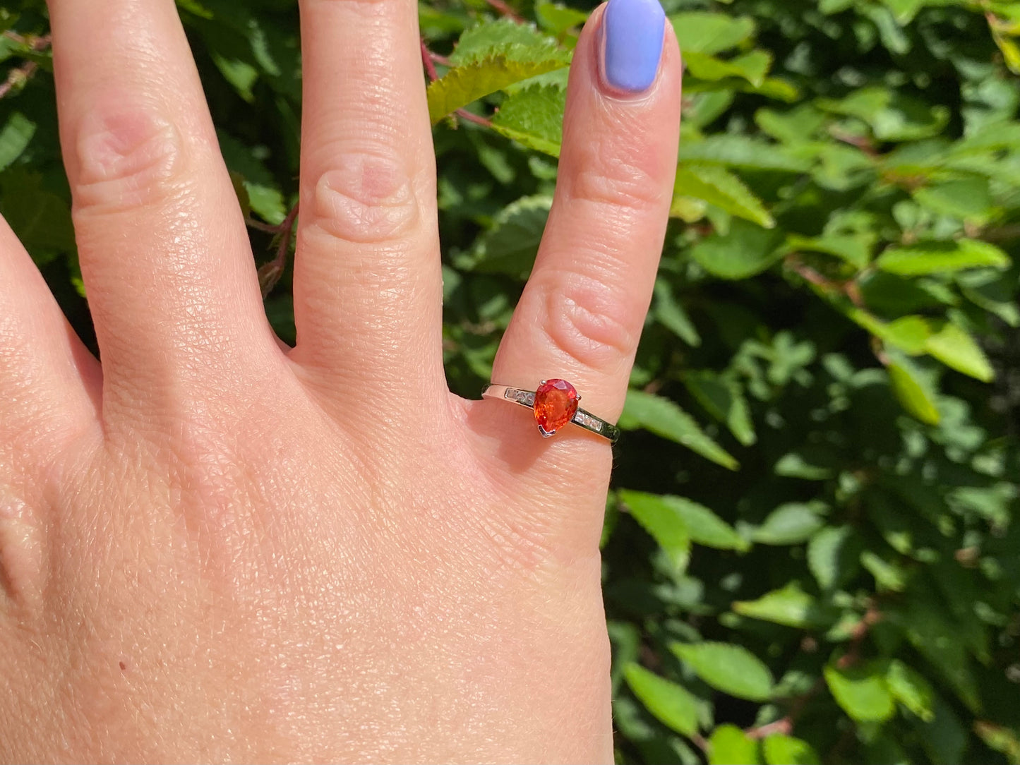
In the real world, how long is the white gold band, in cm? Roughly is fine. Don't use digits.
two centimetres
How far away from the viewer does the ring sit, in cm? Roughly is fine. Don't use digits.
twelve centimetres
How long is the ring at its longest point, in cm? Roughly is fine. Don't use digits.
two centimetres
